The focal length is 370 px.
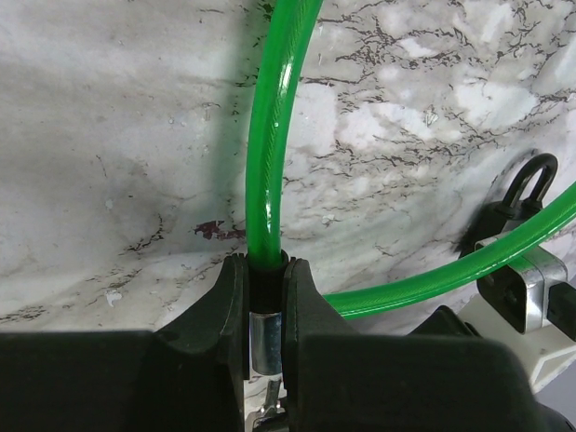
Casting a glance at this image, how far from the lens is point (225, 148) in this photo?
130mm

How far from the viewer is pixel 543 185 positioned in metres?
0.250

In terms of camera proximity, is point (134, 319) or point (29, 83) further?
point (134, 319)

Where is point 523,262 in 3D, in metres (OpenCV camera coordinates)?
(0.118, 0.023, 0.181)

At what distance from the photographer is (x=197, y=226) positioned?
0.145 m

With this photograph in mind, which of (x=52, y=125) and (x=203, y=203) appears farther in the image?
(x=203, y=203)

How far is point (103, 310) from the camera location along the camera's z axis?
14.7 cm

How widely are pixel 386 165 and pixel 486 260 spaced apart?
0.068m

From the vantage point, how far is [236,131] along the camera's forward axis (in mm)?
129

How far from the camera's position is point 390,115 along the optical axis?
160 mm

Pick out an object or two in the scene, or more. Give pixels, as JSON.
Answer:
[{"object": "green cable", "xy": [272, 132]}]

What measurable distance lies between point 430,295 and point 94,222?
0.486 feet

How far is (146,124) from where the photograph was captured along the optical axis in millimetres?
112

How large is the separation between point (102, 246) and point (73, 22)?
7.2cm

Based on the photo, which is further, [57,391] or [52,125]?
[52,125]

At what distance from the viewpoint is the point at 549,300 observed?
178mm

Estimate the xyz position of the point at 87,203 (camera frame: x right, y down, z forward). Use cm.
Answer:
(-6.5, -0.4, 11.8)

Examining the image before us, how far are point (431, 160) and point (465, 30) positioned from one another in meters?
0.064
